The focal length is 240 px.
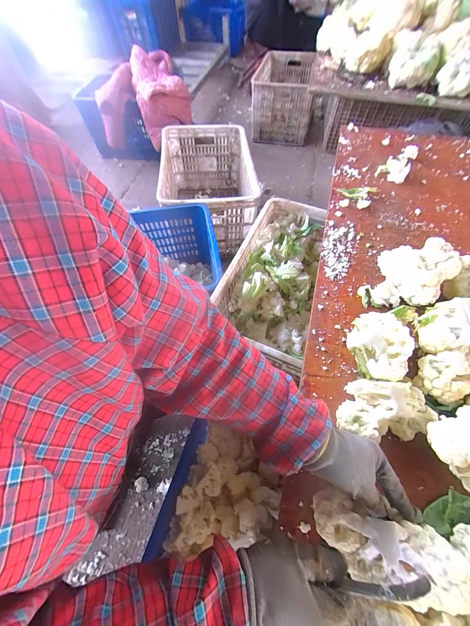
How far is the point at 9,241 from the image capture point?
0.131 meters

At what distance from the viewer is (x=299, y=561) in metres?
0.221

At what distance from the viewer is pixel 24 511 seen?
141 millimetres

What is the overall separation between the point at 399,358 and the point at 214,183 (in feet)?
3.877

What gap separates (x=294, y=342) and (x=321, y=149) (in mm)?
1318

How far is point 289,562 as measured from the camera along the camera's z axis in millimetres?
220

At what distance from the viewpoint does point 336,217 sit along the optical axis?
0.660 meters

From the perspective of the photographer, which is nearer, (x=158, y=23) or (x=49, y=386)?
(x=49, y=386)

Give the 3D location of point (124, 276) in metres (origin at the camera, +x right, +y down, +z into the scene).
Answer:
(-0.078, -0.026, 0.171)

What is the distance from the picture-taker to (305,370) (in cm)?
44.8

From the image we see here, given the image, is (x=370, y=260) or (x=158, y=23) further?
(x=158, y=23)

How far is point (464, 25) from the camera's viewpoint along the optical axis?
1008 mm

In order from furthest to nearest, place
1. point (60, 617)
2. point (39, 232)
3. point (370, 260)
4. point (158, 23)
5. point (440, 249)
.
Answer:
point (158, 23) → point (370, 260) → point (440, 249) → point (60, 617) → point (39, 232)

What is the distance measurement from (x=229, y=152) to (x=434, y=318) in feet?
3.651

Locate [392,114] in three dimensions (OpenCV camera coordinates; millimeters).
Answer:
(727, -919, 1119)

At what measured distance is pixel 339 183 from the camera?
2.363 ft

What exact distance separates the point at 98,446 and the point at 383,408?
0.378 m

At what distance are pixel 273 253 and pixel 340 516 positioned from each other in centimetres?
61.8

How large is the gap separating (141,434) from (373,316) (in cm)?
69.1

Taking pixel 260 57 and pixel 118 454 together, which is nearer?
pixel 118 454

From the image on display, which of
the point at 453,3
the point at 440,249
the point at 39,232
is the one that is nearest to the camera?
the point at 39,232

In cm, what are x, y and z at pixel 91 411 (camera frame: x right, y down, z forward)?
(-12.8, 8.9, 21.7)

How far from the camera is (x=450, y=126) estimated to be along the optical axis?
1.123 m
